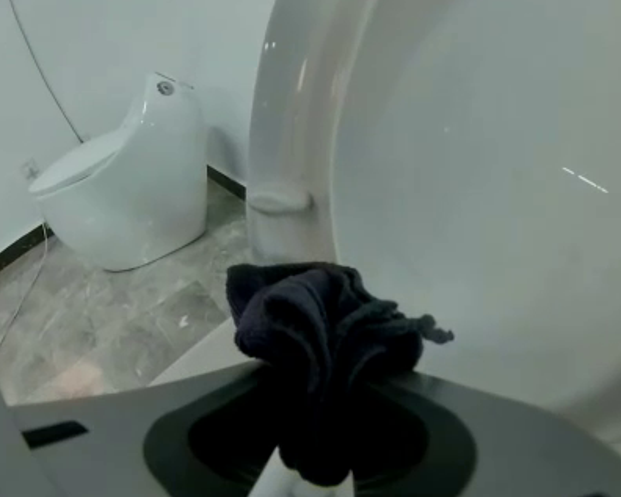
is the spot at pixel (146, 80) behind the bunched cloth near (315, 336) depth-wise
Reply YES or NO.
YES.
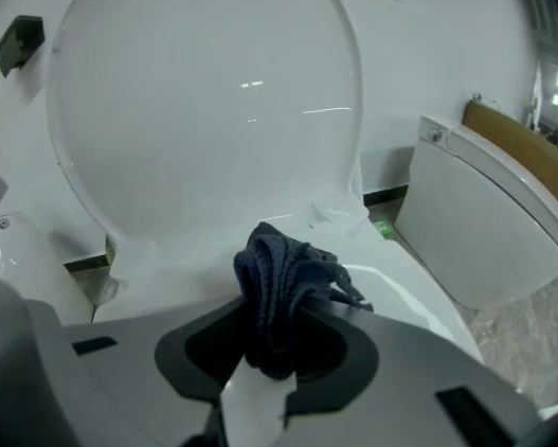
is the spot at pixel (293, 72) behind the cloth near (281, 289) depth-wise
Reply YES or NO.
YES.
